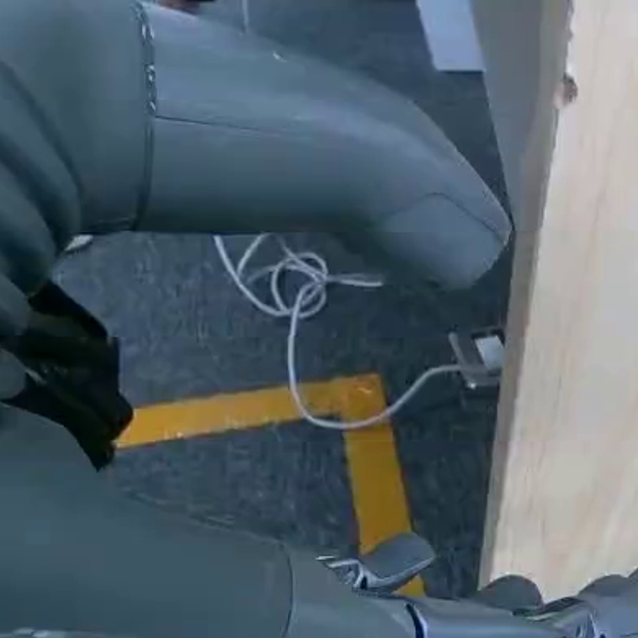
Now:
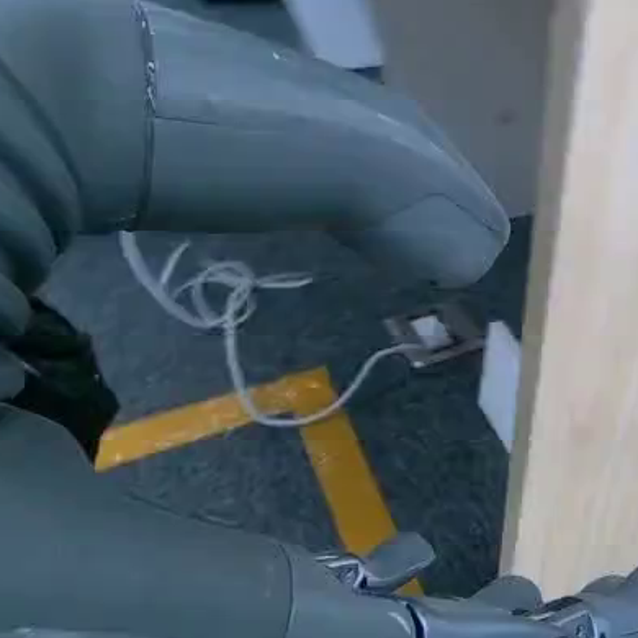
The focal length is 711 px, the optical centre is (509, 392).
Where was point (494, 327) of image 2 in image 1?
hidden
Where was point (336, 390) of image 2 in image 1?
[386, 399]
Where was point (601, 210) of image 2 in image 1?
[574, 352]
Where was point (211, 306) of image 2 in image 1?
[282, 296]
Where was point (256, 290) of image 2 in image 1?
[329, 285]
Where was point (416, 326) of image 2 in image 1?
[478, 345]
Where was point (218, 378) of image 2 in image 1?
[278, 369]
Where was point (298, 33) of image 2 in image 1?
[423, 36]
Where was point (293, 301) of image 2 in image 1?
[363, 302]
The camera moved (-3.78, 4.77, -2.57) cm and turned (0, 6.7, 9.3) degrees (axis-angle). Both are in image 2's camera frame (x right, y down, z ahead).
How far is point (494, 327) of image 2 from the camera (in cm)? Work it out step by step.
Match in image 1: hidden, so can't triangulate
Depth ≈ 89.9 cm
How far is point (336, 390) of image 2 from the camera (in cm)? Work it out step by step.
Match in image 1: (386, 399)
Lens distortion: small
Without the rotation = (386, 399) rotated by (0, -6.7, -9.3) degrees = (301, 426)
Parallax in y = 426 - 390 = 36 px
Pixels from centre = 426 - 392 = 34 px
Depth = (focal length · move down - pixels from centre · move ahead) / parallax = (711 · 4.77 - 34 · (-2.57)) / 36 = (3391.47 - (-87.38)) / 36 = 3478.85 / 36 = 96.6 cm
